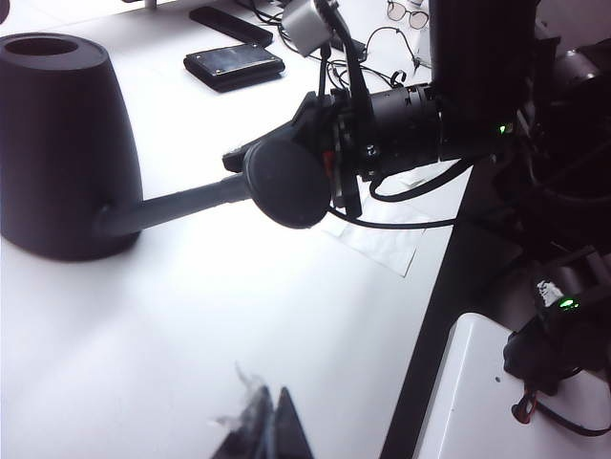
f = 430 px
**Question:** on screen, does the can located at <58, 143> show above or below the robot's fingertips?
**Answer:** above

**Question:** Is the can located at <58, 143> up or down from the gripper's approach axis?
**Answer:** down

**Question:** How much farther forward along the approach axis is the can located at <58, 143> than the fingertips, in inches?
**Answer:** 10.3 inches

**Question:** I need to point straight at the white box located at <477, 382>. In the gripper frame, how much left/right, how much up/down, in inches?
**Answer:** right by 6.8 inches, then down by 10.5 inches

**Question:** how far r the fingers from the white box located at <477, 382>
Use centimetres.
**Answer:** 40.1 centimetres

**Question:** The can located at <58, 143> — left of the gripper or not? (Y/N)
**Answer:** Y

